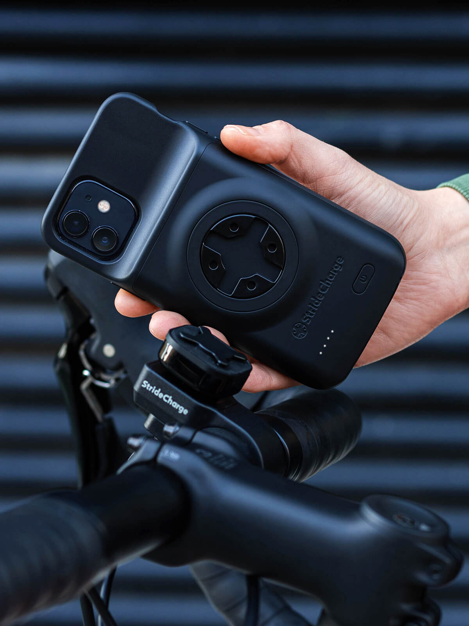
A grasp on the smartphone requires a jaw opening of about 7.5 cm.
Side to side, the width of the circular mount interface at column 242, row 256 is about 3.8 cm.
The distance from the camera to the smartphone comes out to 38.5 cm.
